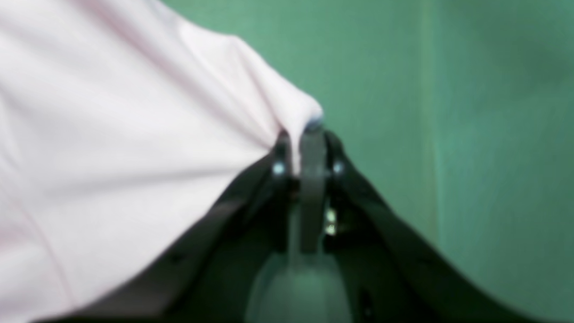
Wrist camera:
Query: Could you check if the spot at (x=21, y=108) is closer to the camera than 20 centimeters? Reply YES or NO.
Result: YES
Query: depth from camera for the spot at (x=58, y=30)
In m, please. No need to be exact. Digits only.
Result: 0.12
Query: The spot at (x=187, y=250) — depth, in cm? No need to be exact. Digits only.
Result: 6
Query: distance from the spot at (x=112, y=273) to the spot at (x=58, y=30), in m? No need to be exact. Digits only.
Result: 0.10
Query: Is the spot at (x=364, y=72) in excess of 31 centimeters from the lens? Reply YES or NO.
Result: NO
